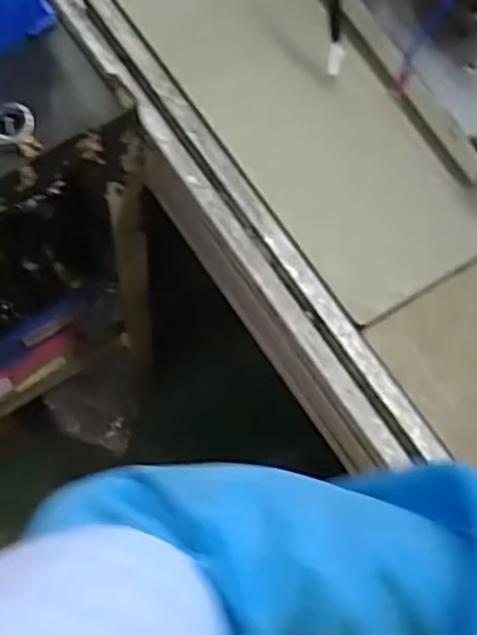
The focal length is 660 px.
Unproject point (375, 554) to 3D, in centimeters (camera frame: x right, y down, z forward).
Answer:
(6.1, 10.6, 28.8)

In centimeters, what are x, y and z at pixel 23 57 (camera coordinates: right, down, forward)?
(-17.6, -20.2, 56.4)

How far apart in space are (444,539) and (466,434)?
198mm

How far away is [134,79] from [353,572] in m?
0.447

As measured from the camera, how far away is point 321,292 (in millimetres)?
513

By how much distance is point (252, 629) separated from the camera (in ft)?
0.916

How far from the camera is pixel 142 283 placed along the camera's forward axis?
2.585ft

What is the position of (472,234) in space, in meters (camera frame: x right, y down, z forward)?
(0.170, -0.054, 0.546)

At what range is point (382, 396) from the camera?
1.595ft

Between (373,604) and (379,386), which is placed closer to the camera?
(373,604)

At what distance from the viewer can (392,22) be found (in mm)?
613

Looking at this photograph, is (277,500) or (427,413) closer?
(277,500)

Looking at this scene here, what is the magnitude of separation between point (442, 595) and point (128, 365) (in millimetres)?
916

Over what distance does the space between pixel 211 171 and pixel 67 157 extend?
11.4cm

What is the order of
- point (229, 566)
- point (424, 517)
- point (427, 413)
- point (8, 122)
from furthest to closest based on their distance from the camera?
point (8, 122), point (427, 413), point (424, 517), point (229, 566)

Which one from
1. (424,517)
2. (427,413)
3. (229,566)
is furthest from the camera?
(427,413)

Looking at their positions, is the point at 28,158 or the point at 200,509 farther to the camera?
the point at 28,158

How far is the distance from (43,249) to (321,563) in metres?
0.690

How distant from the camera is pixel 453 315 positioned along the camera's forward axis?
511 millimetres

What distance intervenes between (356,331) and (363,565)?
240 millimetres

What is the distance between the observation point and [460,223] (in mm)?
552

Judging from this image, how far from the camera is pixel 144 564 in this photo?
235 millimetres

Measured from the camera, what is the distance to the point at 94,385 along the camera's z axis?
1.134 metres
